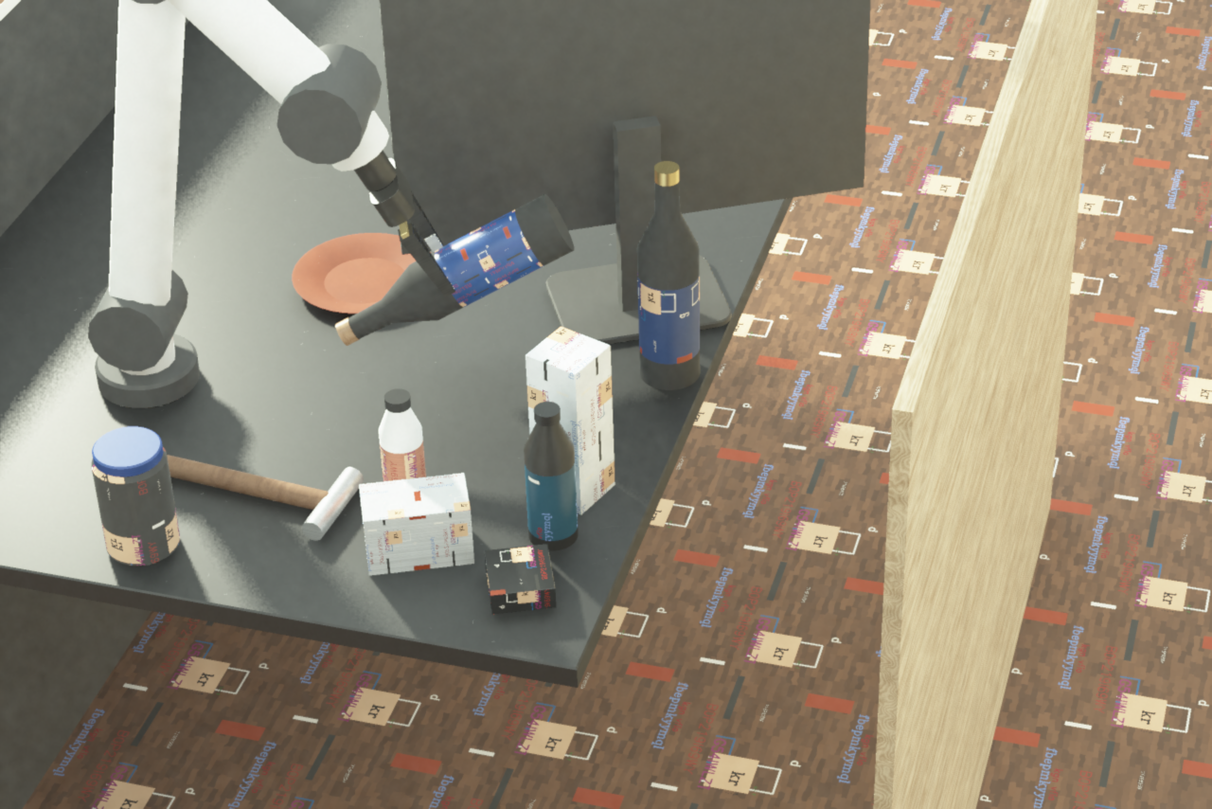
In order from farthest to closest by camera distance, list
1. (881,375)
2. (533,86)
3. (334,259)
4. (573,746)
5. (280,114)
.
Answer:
(881,375)
(573,746)
(334,259)
(533,86)
(280,114)

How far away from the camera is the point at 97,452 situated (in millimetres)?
2930

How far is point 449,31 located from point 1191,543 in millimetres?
1822

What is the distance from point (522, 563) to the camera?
2934mm

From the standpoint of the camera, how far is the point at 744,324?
4883 mm

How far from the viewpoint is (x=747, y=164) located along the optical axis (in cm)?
331.0

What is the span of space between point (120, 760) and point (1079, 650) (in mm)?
1514

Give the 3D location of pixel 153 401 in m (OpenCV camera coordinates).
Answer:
(-0.564, -0.004, 3.233)

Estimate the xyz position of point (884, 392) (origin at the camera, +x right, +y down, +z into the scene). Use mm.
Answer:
(505, -21, 4696)

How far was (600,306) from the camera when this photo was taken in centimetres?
337.9

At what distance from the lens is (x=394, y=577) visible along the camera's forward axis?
296.5 centimetres

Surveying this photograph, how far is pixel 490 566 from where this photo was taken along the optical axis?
9.616 ft

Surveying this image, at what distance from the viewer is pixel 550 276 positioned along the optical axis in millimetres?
3442

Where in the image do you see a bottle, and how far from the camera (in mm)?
(550, 480), 2934 mm

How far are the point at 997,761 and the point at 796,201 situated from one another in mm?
1622

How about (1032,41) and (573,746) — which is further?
(573,746)

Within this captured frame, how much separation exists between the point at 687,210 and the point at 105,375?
0.77 m

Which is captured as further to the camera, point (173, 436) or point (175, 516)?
point (173, 436)
